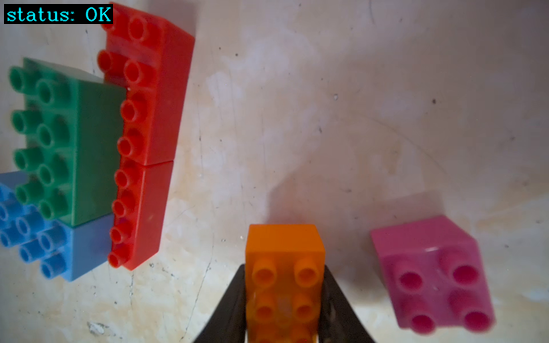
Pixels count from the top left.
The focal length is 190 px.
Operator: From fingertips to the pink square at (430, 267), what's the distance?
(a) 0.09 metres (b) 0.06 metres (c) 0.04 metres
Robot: b
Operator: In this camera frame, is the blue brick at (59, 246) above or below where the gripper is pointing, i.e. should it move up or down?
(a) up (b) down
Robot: a
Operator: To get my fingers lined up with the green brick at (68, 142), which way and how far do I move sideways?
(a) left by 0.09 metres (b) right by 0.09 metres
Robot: a
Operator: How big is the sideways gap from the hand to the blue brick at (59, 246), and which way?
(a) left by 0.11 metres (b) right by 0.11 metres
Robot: a
